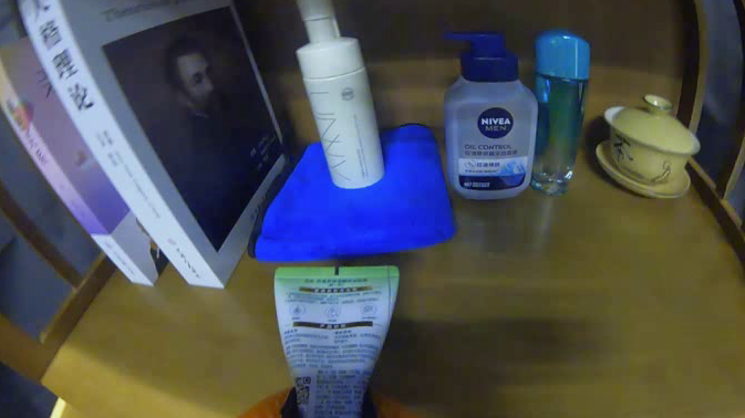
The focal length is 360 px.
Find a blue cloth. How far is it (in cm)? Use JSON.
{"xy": [331, 221], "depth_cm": 23.7}
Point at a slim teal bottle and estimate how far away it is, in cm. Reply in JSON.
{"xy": [562, 50], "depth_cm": 14.8}
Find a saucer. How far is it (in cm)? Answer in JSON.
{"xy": [617, 175], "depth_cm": 21.9}
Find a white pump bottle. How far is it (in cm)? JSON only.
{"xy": [331, 55], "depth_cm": 19.4}
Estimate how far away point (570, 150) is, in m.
0.21
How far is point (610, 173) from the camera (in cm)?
22.5
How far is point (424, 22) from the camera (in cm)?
23.8
